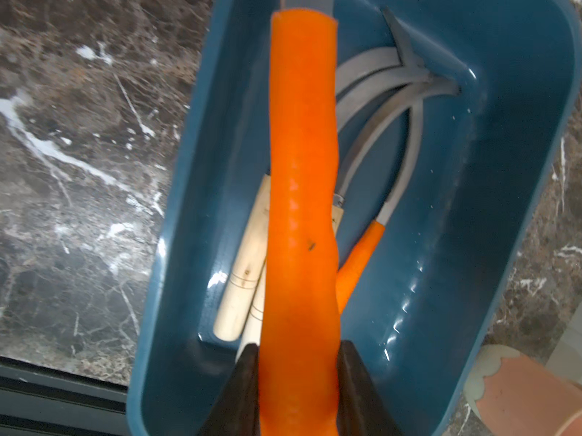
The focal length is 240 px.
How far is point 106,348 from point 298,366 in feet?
0.703

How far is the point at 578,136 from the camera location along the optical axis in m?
0.277

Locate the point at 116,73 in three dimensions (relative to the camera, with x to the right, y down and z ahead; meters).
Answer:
(-0.123, -0.095, 0.177)

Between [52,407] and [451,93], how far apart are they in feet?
1.397

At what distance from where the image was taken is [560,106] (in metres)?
0.176

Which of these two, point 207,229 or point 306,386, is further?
point 207,229

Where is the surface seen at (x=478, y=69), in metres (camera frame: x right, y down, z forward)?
(0.166, -0.123, 0.210)

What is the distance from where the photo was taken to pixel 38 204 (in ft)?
0.594

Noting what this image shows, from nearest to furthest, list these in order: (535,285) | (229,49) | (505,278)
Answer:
(229,49), (505,278), (535,285)

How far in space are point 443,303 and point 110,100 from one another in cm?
31.7

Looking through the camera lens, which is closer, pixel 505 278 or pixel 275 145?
pixel 275 145

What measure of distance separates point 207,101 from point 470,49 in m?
0.221

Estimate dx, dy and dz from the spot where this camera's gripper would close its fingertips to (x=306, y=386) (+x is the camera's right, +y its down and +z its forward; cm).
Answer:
(0.1, -0.2, -2.1)

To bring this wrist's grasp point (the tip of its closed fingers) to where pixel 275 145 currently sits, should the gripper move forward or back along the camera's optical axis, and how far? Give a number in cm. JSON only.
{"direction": "back", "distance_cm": 2.1}

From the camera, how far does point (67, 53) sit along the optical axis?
169 millimetres

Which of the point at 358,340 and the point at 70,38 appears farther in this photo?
the point at 358,340

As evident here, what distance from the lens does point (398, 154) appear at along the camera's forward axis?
0.732 feet

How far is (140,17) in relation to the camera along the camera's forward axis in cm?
17.4

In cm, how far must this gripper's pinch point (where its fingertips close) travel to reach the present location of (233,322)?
11.2

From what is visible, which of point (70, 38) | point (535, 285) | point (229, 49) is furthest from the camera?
point (535, 285)

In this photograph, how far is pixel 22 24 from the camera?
162 mm

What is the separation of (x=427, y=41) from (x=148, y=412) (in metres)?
0.327

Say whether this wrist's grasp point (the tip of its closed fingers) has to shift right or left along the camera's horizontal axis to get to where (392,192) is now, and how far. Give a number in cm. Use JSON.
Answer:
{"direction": "right", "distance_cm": 9.0}

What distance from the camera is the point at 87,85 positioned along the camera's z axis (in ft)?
0.572

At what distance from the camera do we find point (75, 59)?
0.559 feet

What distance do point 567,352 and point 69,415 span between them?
0.611 m

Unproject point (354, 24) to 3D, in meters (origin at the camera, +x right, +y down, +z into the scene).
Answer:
(0.053, -0.149, 0.198)
